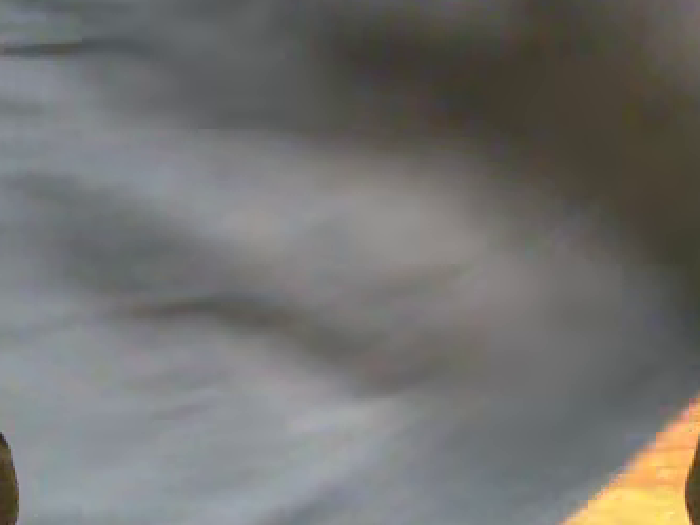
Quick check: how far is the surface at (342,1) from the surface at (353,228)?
8.2 cm

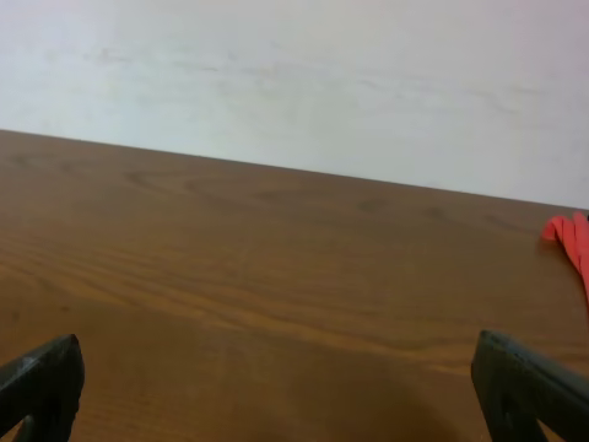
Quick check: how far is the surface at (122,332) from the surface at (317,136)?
38.4 cm

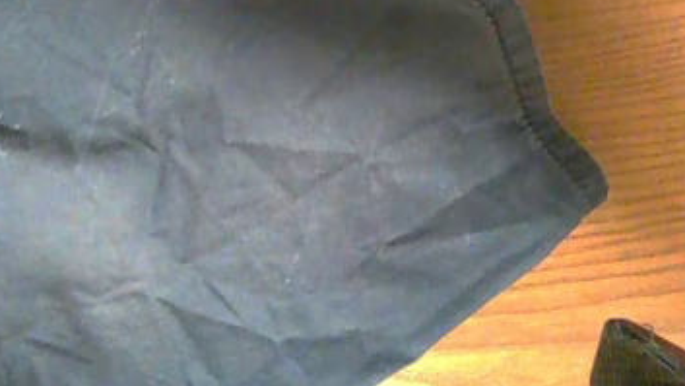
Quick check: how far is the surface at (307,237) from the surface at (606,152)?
12.2 cm

